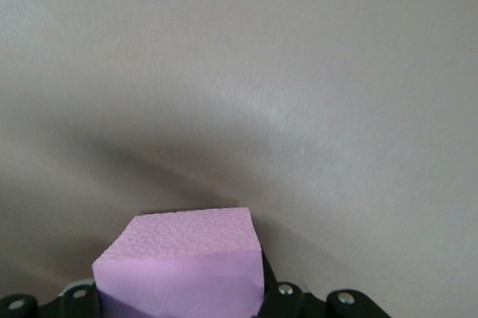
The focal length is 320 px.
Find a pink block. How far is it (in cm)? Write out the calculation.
Position in the image: (180, 276)
Edge pixels: (96, 281), (262, 272)
Size in pixels = sqrt((262 - 96)^2 + (281 - 272)^2) = 166 px
Real size ≈ 6.0 cm
Distance = focal length * real size / size in pixels = 320 * 6.0 / 166 = 11.6 cm
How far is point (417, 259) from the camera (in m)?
0.179
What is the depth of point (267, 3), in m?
0.182
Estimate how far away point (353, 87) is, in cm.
18.0
